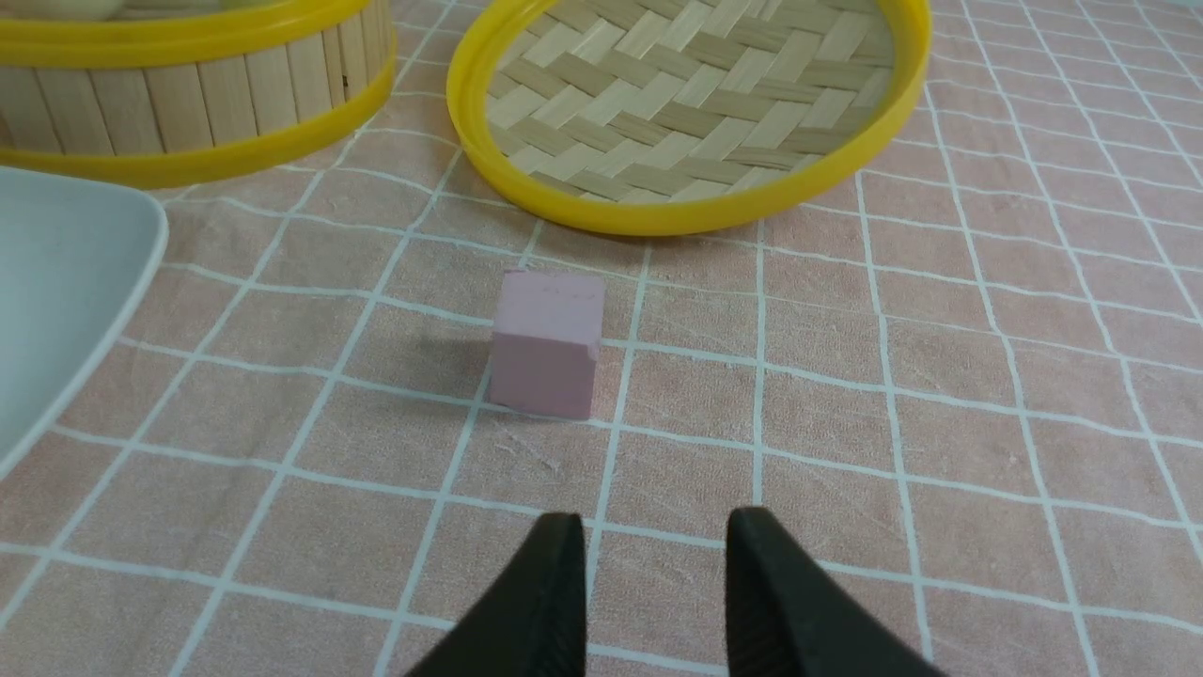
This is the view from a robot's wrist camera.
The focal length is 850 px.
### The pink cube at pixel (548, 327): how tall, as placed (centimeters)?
approximately 3.5 centimeters

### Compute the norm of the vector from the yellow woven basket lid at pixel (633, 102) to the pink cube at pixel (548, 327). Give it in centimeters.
approximately 19.9 centimeters

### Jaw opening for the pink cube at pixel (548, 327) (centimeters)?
approximately 3.3 centimeters

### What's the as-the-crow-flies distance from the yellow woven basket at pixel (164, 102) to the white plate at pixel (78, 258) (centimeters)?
approximately 7.4 centimeters

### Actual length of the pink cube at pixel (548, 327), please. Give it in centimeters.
approximately 4.8 centimeters

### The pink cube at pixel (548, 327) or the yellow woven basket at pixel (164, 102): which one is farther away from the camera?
the yellow woven basket

